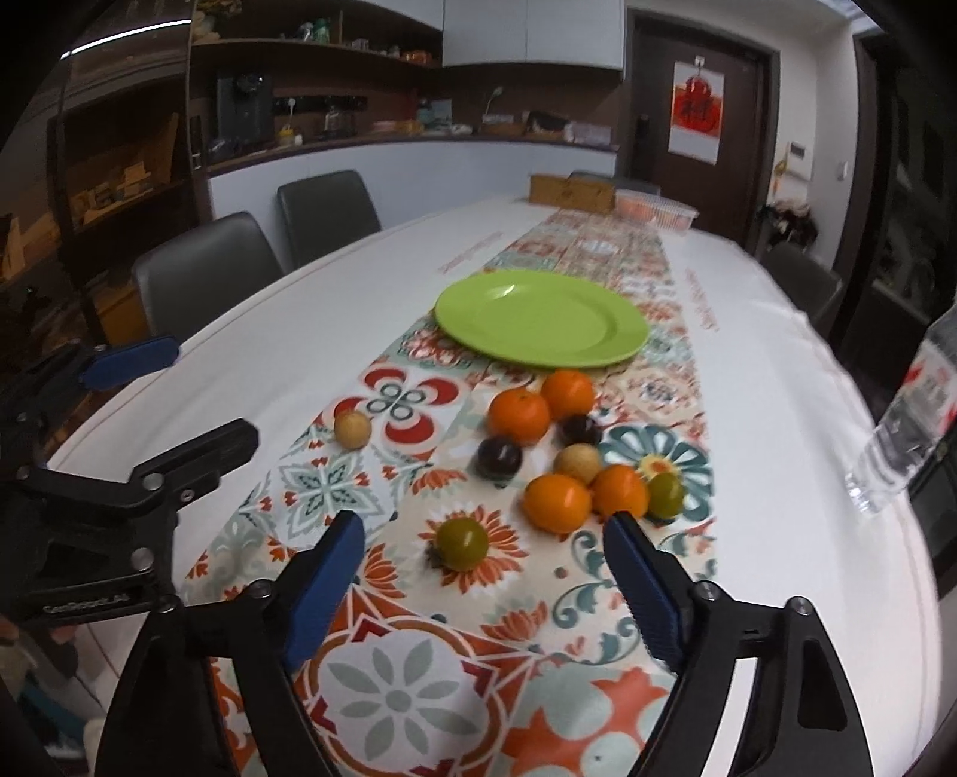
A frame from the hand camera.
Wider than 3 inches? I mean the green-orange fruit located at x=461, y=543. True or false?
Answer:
false
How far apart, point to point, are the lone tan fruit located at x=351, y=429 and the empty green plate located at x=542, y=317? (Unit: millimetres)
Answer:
about 235 millimetres
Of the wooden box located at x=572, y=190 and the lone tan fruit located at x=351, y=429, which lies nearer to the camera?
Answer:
the lone tan fruit
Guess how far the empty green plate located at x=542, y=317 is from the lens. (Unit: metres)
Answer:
about 0.375 metres
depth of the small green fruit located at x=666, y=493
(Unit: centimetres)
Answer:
about 18.8 centimetres
